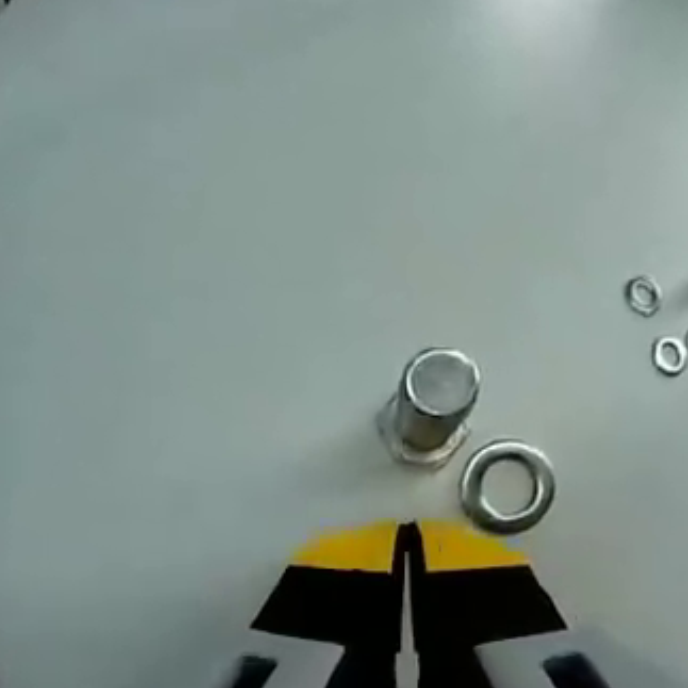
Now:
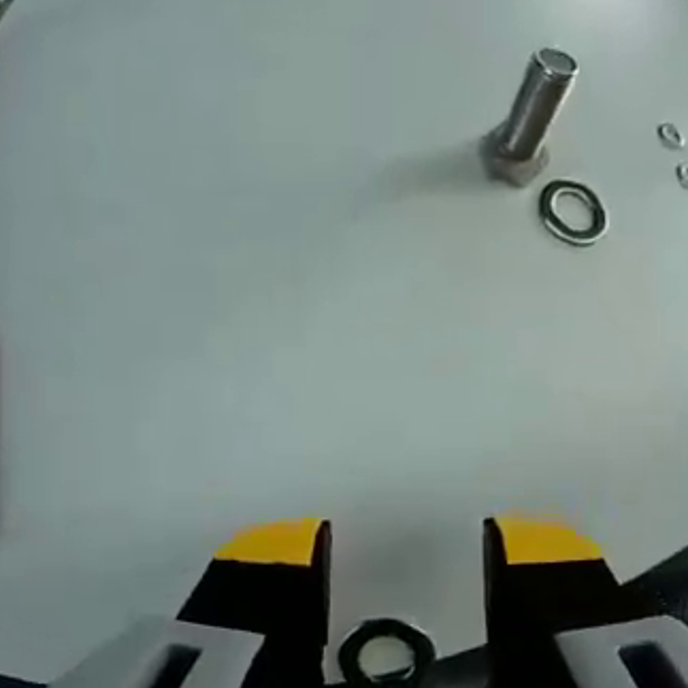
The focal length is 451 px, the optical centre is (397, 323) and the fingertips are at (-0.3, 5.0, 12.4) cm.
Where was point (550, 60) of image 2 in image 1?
[423, 392]
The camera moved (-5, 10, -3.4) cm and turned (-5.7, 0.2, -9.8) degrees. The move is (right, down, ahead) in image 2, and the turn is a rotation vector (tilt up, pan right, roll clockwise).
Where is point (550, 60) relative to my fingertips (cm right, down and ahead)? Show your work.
Same point in image 1: (423, 392)
Lens distortion: too large to triangulate
Depth by eye ≈ 13.7 cm
Right of the camera ≈ 5.5 cm
Down from the camera ≈ -9.6 cm
Offset = (right, down, depth) - fingertips = (5.5, -9.6, 13.7) - (-0.3, 5.0, 12.4) = (5.8, -14.6, 1.3) cm
Between the fingers? no
